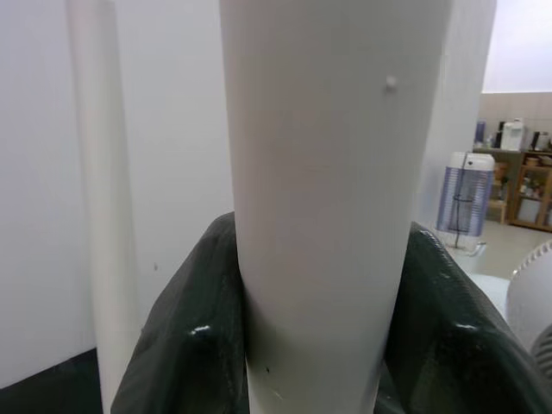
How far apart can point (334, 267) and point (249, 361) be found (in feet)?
0.101

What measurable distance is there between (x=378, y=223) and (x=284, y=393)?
4.1 cm

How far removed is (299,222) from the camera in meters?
0.055

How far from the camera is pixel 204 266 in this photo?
0.206 ft

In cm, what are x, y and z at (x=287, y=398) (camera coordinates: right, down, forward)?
(0.2, 3.9, 7.0)

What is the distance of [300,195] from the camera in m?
0.054

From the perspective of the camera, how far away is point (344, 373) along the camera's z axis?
6.6cm

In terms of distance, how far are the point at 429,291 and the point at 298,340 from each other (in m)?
0.024

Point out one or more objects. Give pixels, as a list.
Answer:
- table leg (333, 172)

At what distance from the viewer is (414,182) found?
0.187 feet

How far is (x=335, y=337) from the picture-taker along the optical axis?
6.2 cm

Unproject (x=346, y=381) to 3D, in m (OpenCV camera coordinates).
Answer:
(0.013, 0.035, 0.068)

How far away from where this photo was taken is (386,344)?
0.231 ft

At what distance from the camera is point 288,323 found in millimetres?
62
